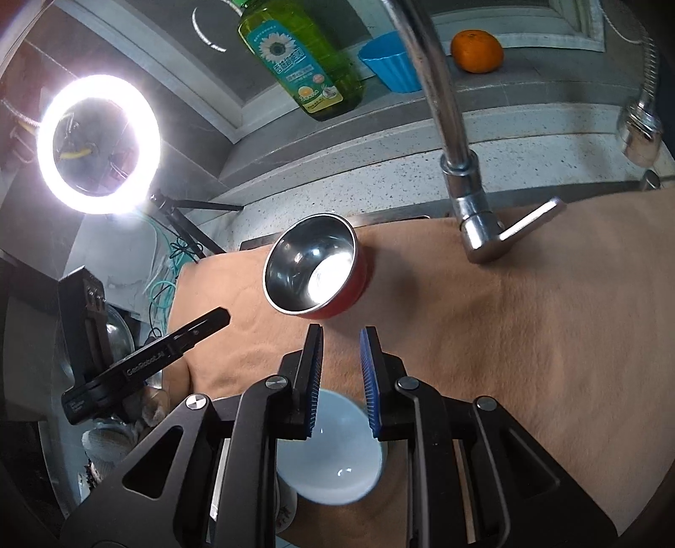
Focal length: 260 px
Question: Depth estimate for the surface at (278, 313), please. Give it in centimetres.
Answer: Its depth is about 32 cm.

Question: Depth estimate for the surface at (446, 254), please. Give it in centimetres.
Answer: Its depth is about 23 cm.

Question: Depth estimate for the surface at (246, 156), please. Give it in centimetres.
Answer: Its depth is about 45 cm.

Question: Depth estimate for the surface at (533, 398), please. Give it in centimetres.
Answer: Its depth is about 15 cm.

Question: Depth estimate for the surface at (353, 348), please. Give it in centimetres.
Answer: Its depth is about 25 cm.

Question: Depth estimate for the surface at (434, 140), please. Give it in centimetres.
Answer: Its depth is about 32 cm.

